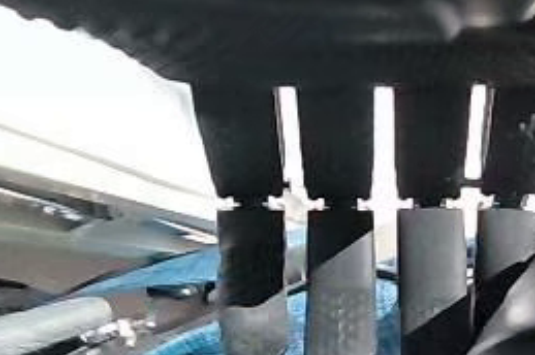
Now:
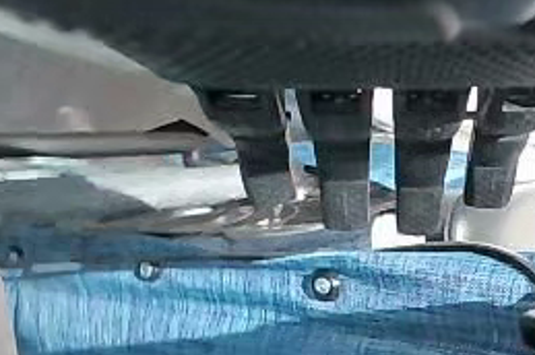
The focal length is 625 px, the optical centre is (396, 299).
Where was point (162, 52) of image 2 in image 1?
on the gripper
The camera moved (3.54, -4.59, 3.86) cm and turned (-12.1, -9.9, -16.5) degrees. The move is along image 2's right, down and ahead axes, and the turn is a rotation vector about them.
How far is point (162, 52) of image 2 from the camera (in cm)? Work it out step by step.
Same point in image 1: it moves with the camera, so can't triangulate
Estimated depth: about 7.3 cm
